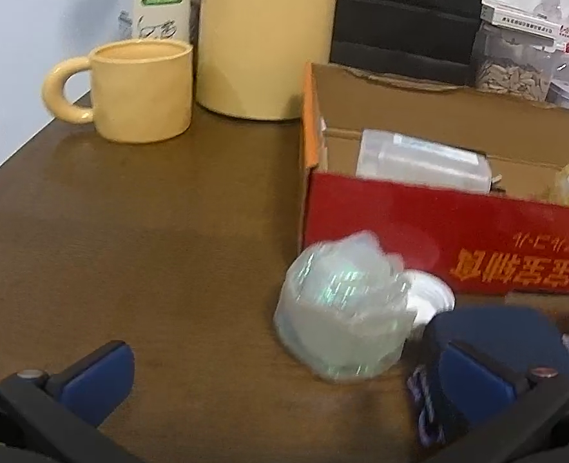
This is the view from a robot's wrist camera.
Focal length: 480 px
### Would the spot at (531, 234) be farther from the viewpoint than the spot at (112, 64)? Reply YES or NO.
NO

### What's the distance to the spot at (289, 344) from the camera position?
around 8.4 inches

### What depth does the camera see the spot at (64, 114) at?
around 16.3 inches

### Where along the depth axis is the spot at (539, 208), counting from the camera?
around 9.2 inches

### how about the spot at (104, 35), is it farther than 10 inches from the camera
Reply YES or NO.
YES

